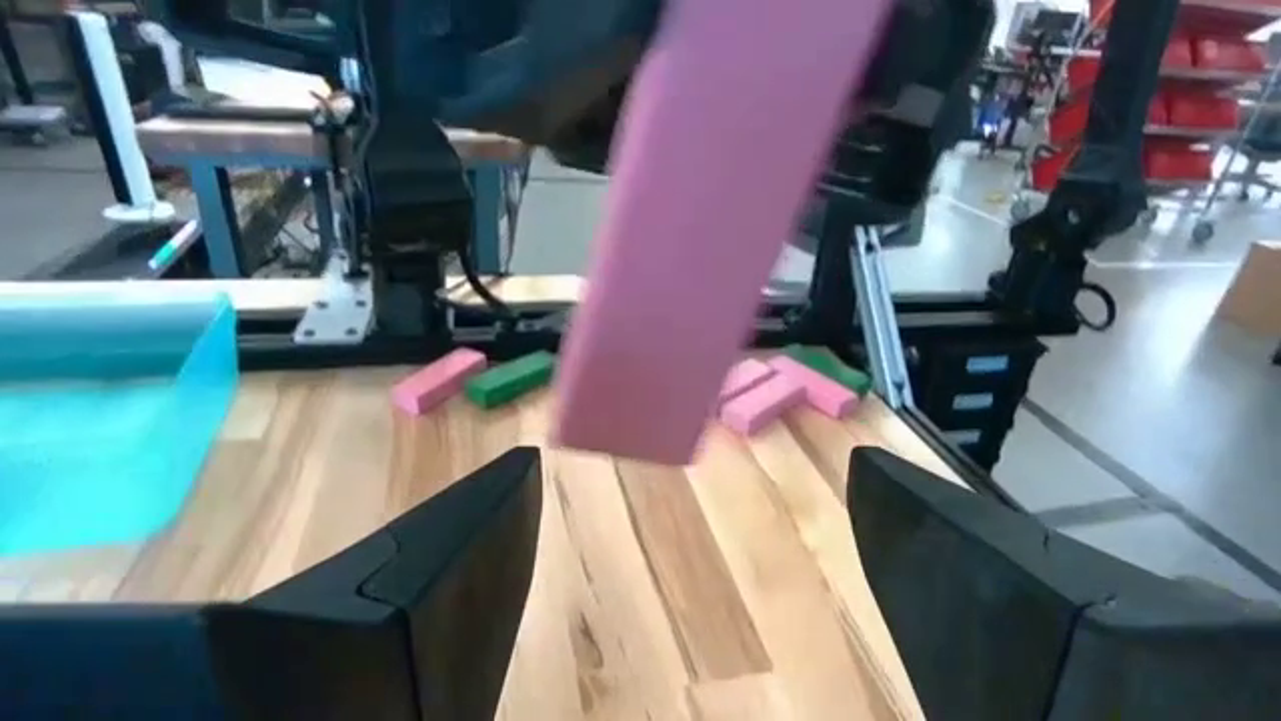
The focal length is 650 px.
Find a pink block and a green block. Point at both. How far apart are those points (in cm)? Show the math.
Pink block: at (433, 383), depth ≈ 45.7 cm
Green block: at (495, 387), depth ≈ 46.1 cm
Difference across the image ≈ 4.3 cm
Depth difference = 46.1 - 45.7 = 0.4 cm
Distance = √(difference across the image² + depth difference²) = √(4.3² + 0.4²) = 4.3 cm
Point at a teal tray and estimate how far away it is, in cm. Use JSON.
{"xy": [117, 363], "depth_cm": 44.9}
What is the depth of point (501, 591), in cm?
8.4
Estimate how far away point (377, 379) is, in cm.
48.5
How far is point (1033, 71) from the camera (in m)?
4.489
